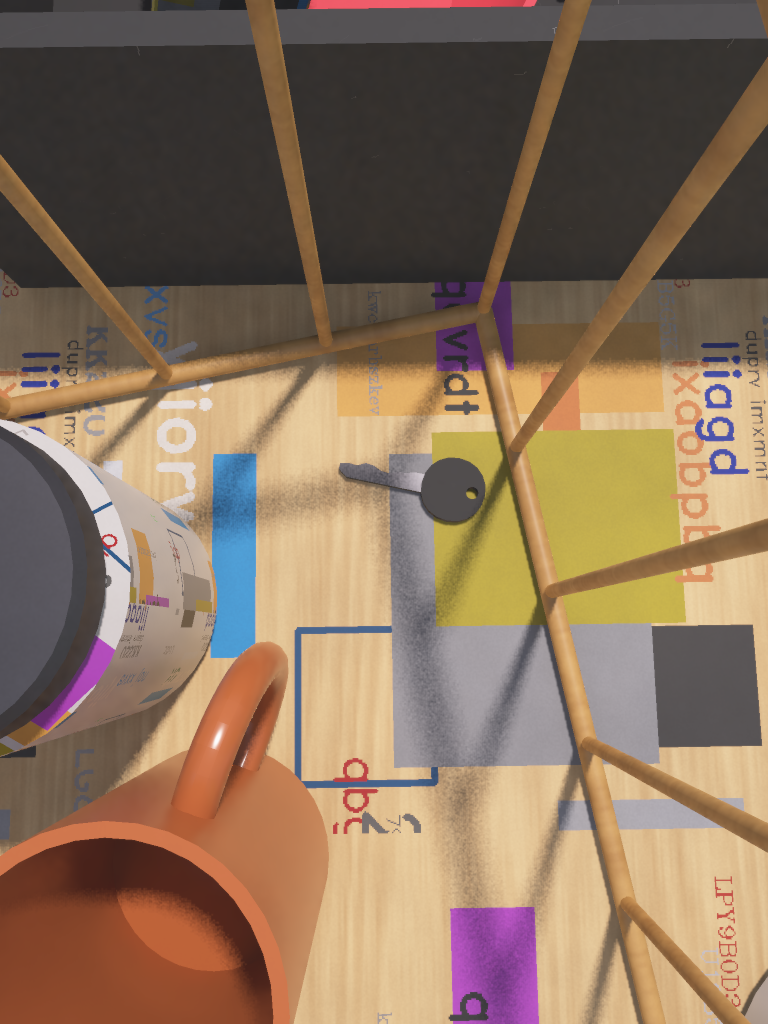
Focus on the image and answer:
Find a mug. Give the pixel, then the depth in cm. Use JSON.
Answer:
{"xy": [158, 906], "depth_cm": 26.1}

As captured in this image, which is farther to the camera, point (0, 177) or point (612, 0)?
point (612, 0)

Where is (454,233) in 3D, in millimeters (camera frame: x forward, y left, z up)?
(257, -21, 84)

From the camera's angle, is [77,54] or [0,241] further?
[0,241]

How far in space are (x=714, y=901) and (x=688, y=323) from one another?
0.617 feet

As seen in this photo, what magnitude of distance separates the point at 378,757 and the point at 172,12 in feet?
0.687

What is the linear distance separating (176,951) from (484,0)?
1.068 ft

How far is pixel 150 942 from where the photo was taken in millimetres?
259

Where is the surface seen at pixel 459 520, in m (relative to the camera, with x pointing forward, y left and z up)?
(0.278, -0.025, -0.003)

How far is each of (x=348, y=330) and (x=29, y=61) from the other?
0.418 feet

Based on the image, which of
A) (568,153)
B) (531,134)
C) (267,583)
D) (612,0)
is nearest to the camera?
(531,134)

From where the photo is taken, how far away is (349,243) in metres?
0.262

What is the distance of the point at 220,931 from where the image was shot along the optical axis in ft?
0.852

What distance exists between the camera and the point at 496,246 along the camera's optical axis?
0.238 meters

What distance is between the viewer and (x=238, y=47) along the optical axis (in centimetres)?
17.5

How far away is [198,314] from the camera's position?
29.2cm

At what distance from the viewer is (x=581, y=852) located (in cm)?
26.7

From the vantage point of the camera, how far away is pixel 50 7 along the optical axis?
0.302 meters
